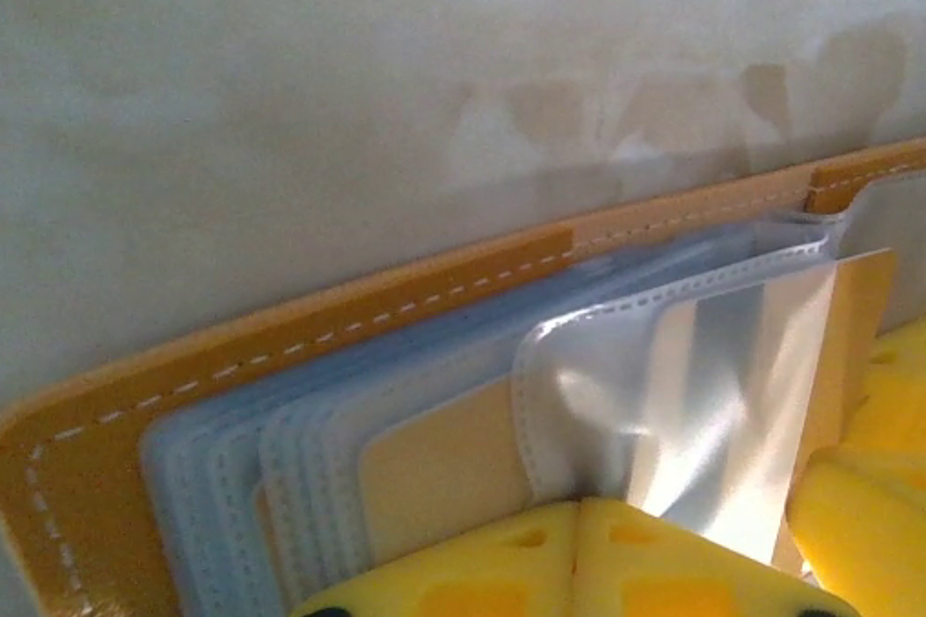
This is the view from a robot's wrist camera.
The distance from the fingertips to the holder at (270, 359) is 47 millimeters.
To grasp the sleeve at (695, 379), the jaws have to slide right.
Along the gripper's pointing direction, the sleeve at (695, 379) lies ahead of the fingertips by 7 millimeters.
